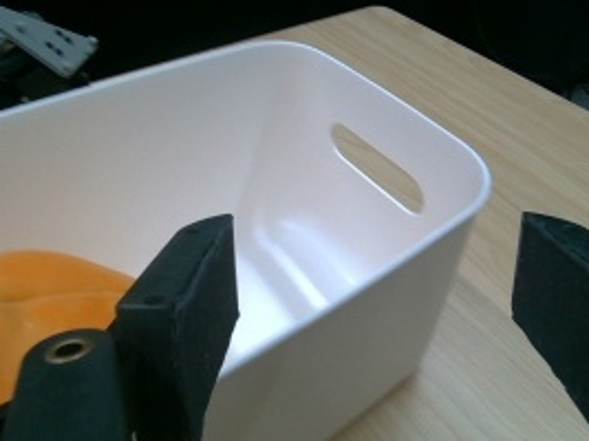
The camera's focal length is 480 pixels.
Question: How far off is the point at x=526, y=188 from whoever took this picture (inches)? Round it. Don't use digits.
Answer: sixteen inches

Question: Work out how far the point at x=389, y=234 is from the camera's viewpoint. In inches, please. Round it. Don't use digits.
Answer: eleven inches

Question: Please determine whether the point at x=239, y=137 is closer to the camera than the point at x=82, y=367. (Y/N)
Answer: N

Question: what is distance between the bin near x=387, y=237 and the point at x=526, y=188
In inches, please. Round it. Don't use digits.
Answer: eight inches

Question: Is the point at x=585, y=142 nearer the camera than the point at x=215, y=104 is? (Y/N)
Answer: N

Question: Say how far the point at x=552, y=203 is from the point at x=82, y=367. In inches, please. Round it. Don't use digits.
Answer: sixteen inches

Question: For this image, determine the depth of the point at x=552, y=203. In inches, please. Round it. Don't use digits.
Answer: sixteen inches

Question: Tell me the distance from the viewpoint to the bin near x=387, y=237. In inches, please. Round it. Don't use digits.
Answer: eleven inches

